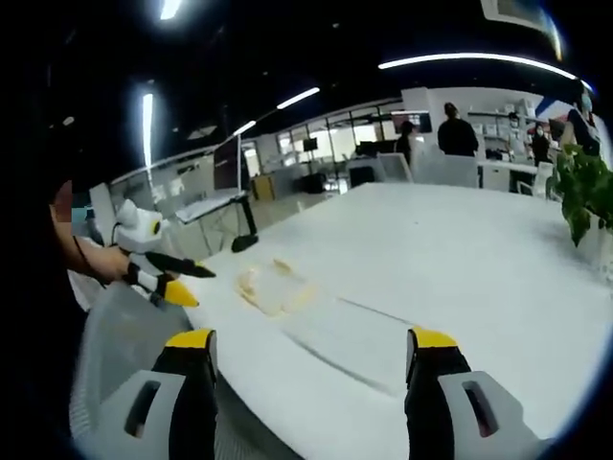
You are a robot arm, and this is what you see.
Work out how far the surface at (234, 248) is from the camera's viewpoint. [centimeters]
60.6 centimeters.
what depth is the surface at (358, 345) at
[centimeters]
23.2 centimeters.
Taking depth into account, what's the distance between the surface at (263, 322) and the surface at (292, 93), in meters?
4.959 meters.
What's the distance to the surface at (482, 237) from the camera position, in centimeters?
38.3 centimeters.
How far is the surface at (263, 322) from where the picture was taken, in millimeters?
305 millimeters.
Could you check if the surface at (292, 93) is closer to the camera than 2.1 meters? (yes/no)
No.
